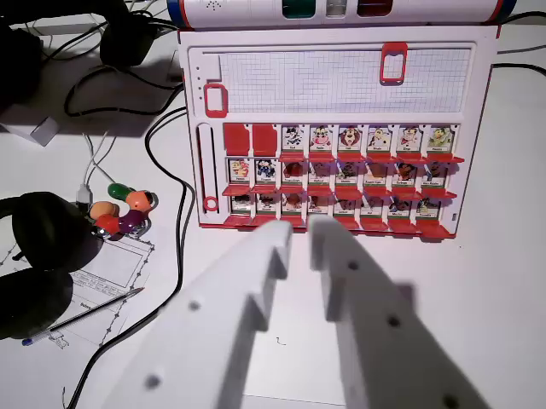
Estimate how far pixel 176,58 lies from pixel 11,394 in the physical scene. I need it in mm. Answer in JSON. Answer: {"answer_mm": 515}
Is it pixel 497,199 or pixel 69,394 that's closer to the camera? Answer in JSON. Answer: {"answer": "pixel 69,394"}
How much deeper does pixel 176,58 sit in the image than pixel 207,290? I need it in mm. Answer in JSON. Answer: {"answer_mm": 444}
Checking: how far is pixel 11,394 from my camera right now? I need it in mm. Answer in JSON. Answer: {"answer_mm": 313}
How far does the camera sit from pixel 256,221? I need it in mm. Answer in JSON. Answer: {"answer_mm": 357}
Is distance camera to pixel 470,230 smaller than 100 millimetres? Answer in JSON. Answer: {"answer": false}
